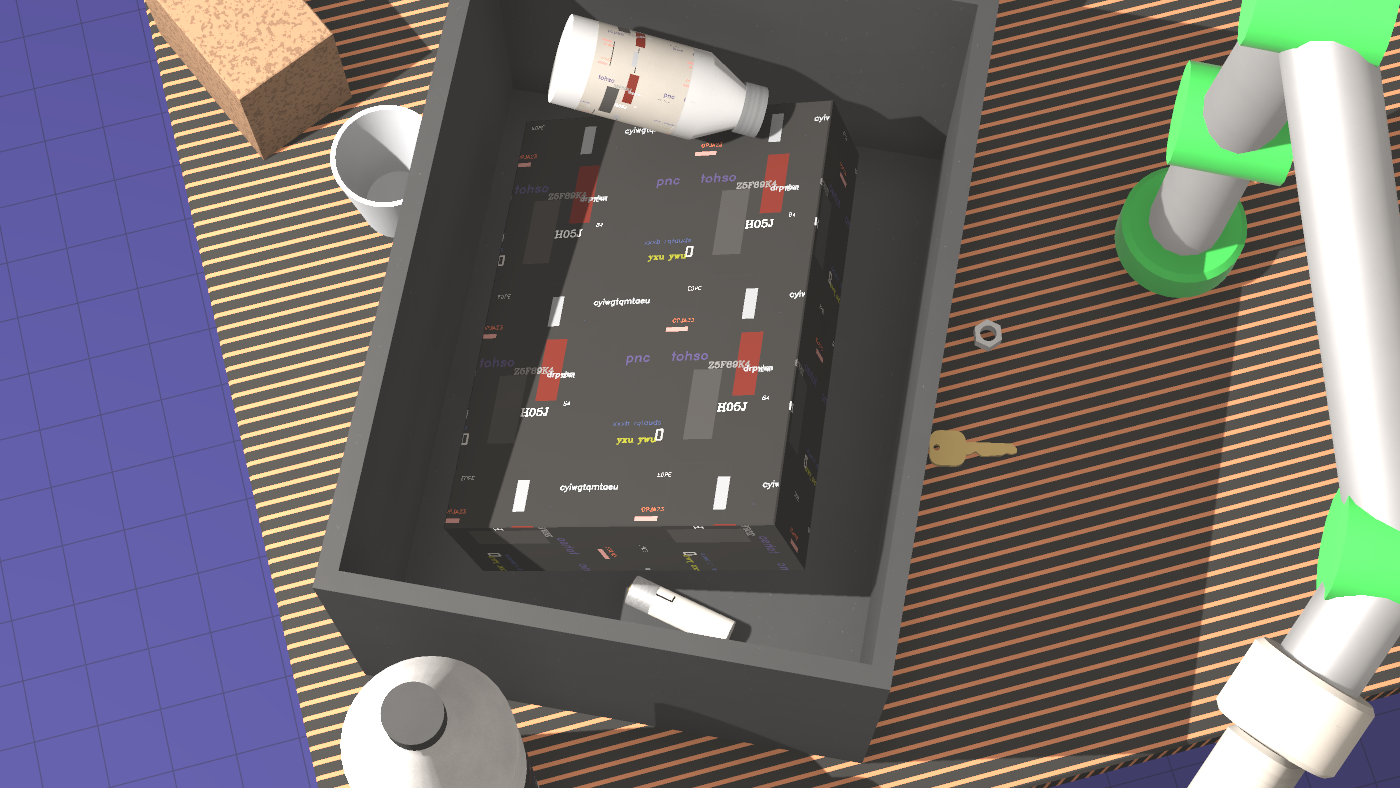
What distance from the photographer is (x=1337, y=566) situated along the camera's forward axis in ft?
4.030

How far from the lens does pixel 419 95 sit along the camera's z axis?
5.302 feet

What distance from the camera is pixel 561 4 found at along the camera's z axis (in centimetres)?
148.6

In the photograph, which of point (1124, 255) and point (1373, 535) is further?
point (1124, 255)

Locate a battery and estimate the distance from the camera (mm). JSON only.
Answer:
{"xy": [677, 610], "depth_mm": 1491}

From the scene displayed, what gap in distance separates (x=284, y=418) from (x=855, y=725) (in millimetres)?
416

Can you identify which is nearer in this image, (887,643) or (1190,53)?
(887,643)

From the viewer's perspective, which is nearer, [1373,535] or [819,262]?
[1373,535]

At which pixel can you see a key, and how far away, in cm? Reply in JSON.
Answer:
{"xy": [961, 448], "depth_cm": 154.1}

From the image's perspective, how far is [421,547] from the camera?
1521mm

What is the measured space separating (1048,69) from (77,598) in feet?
3.866

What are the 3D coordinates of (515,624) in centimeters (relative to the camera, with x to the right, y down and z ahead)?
(-9.4, 11.8, 128.7)

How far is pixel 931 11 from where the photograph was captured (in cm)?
141.1

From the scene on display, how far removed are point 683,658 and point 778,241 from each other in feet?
0.878

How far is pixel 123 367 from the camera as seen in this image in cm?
244.7

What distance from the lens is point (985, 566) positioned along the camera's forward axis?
1521mm

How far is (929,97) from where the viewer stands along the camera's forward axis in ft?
4.976

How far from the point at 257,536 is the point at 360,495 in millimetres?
1106

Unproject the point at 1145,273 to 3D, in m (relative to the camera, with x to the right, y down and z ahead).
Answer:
(0.275, -0.074, 1.555)
